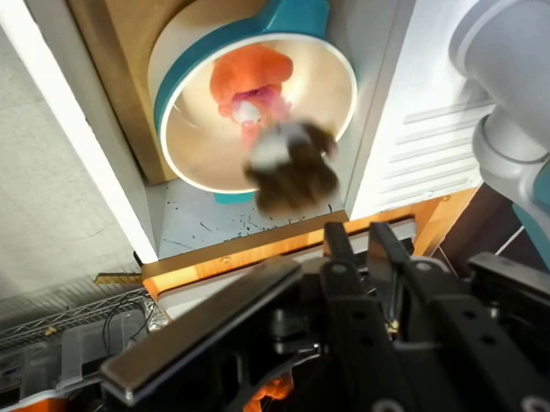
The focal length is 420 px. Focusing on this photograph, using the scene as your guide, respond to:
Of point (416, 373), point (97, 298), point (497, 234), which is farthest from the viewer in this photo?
point (97, 298)

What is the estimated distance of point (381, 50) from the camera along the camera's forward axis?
0.717 feet

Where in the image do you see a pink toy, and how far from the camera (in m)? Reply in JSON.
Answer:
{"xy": [252, 65], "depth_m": 0.257}

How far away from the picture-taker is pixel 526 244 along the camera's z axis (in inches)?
12.53

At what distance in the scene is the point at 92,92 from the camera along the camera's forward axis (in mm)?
227

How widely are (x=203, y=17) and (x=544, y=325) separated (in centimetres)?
21.4

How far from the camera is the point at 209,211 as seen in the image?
1.126ft

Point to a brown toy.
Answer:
[298, 174]

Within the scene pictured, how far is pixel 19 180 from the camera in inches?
39.94

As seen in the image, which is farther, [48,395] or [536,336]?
[48,395]

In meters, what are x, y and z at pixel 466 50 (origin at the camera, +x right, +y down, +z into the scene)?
(0.093, -0.076, 0.201)

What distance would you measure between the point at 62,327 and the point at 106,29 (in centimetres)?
140.7

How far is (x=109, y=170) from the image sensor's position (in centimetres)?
22.5

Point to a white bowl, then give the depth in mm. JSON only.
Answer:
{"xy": [197, 143], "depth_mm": 294}

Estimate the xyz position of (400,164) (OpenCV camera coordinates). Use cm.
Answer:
(8.5, -2.8, 28.1)

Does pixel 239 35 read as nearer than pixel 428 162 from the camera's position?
Yes

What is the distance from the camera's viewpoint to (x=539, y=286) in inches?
4.30

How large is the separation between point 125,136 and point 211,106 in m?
0.069

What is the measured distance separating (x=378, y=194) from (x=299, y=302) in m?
0.203

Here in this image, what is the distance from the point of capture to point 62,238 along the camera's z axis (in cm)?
121.5
